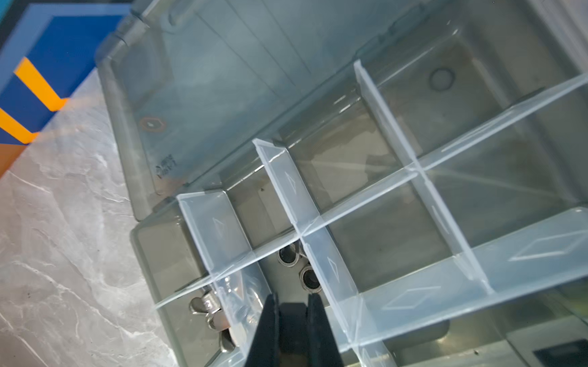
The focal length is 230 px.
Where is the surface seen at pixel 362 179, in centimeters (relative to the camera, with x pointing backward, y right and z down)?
(-17.6, 5.3, -0.3)

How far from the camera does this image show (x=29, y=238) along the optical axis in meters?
0.35

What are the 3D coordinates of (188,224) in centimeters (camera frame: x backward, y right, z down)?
(-16.4, -7.6, 2.8)

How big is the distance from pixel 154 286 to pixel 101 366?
0.739 feet

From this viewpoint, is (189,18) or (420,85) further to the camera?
(189,18)

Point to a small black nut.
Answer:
[310, 278]

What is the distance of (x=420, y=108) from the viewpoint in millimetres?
159

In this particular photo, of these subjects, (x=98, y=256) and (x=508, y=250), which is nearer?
(x=508, y=250)

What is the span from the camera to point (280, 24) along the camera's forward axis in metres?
0.19

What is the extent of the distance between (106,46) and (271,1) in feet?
0.67

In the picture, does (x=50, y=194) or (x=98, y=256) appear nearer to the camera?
(x=98, y=256)

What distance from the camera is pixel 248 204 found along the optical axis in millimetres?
210

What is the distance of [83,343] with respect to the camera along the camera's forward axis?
0.31 m

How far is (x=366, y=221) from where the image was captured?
6.91 inches

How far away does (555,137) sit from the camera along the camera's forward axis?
13.5cm

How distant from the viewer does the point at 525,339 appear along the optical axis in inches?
5.75

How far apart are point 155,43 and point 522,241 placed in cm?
34.1

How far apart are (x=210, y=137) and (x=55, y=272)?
12.86 inches
